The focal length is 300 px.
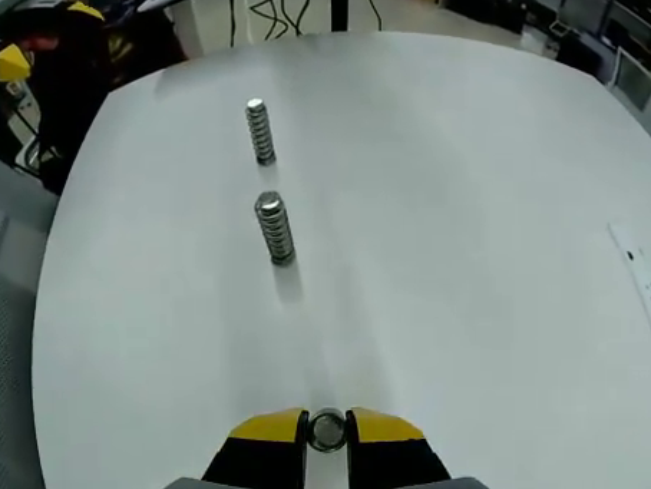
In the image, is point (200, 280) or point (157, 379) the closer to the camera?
point (157, 379)

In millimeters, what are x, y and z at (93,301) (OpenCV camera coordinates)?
(-176, 38, 178)

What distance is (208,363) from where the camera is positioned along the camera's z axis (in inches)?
6.25

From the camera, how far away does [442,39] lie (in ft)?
1.43

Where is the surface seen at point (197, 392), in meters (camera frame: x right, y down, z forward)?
(-0.075, 0.084, 0.149)

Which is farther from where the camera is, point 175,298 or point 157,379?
point 175,298

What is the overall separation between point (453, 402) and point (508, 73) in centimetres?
50.8

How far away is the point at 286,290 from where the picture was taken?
184mm

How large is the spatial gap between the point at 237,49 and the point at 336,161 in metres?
0.32

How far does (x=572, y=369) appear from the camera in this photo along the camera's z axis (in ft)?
0.49

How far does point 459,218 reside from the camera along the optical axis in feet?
0.70

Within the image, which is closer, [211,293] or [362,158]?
[211,293]

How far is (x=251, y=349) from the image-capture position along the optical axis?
0.538 ft

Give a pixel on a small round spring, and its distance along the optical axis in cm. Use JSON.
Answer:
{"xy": [327, 429], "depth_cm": 10.4}

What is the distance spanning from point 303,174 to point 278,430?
191mm

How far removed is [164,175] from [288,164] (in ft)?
0.38

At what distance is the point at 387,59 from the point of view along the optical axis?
1.185ft

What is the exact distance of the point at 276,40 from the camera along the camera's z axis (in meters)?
0.41
